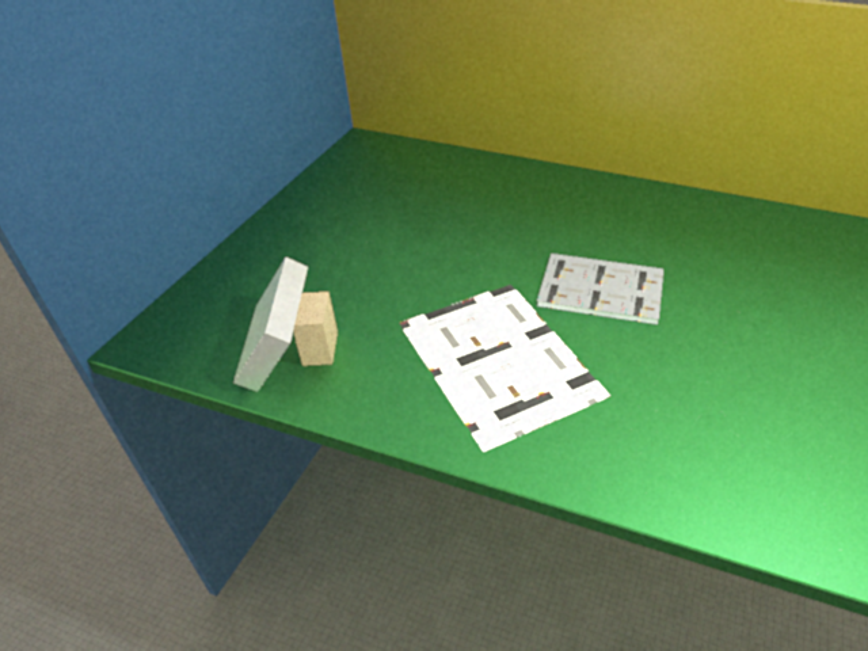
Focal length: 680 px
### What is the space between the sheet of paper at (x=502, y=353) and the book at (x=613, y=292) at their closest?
10mm

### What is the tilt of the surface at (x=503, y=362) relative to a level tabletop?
0°

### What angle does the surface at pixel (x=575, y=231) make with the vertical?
90°

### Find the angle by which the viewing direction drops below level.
42°

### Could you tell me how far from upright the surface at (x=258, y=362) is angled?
0°

